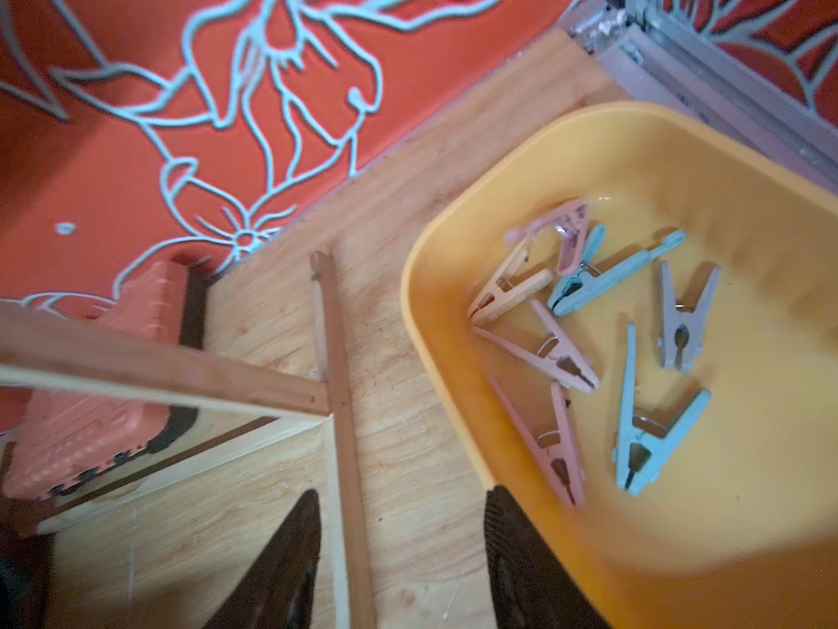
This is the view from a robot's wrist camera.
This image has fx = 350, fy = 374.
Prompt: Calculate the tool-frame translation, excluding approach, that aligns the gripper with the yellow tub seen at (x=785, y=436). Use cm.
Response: 17.0 to the right / 3.2 down

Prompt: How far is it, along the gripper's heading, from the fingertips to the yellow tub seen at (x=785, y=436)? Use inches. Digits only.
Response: 2.2

